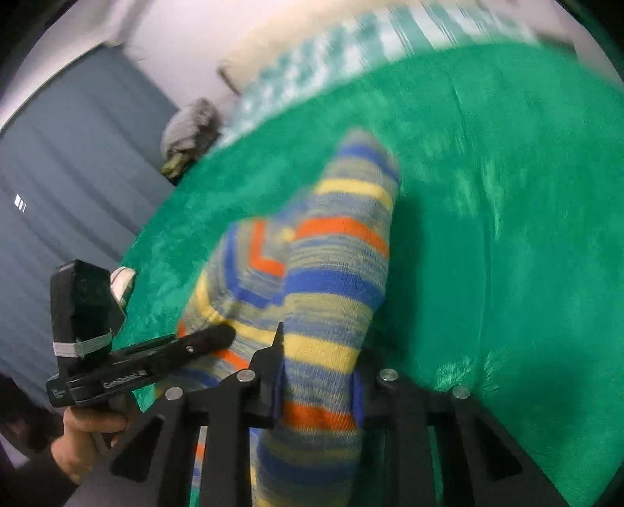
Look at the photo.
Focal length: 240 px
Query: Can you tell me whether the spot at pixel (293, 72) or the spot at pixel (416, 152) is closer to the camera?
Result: the spot at pixel (416, 152)
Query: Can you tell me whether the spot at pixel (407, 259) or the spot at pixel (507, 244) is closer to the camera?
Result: the spot at pixel (507, 244)
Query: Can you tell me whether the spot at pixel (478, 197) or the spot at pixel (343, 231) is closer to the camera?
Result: the spot at pixel (343, 231)
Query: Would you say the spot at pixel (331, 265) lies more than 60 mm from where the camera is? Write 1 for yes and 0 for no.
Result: 1
